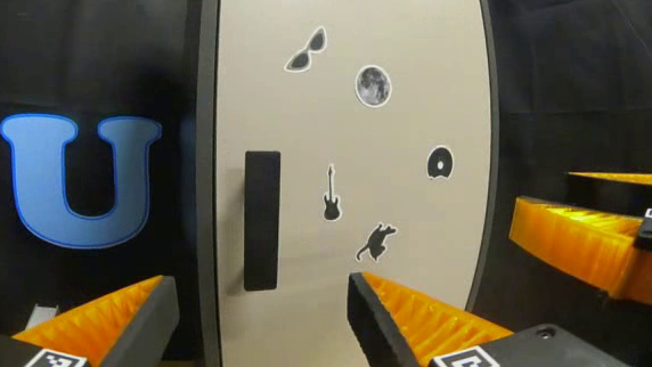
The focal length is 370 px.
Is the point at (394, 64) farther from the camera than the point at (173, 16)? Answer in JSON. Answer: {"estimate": false}
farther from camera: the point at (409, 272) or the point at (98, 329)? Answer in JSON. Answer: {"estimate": "point at (409, 272)"}
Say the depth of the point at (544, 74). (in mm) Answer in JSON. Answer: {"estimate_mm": 1013}
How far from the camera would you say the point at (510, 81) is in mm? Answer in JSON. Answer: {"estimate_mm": 1112}
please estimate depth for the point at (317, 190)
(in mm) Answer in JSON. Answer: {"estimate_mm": 359}
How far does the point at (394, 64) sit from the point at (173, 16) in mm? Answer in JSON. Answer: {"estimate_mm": 535}
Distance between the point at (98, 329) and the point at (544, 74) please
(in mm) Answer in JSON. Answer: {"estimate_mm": 1295}
